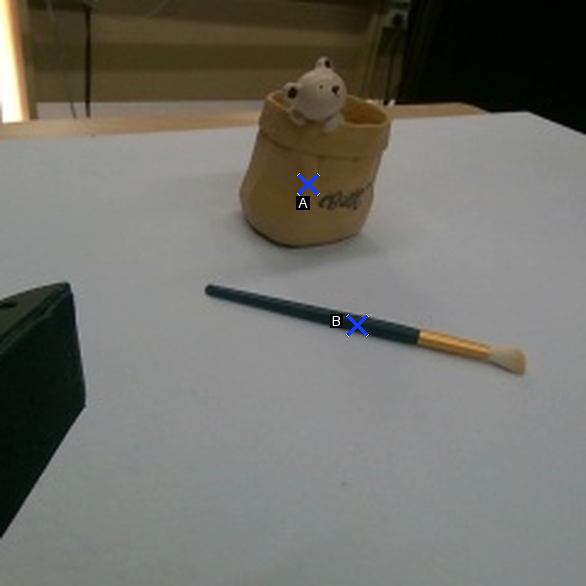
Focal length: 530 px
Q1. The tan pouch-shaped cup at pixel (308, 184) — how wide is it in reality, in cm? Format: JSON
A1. {"result_cm": 7.4}

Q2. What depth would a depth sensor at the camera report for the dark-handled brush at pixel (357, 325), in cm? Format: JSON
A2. {"result_cm": 26.5}

